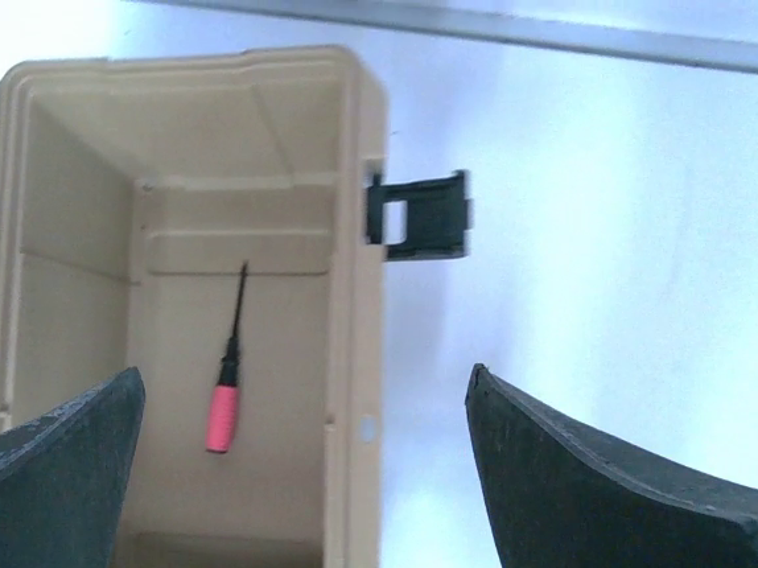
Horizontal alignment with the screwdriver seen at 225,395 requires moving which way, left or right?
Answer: Left
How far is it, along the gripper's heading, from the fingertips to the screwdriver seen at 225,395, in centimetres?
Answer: 17 centimetres
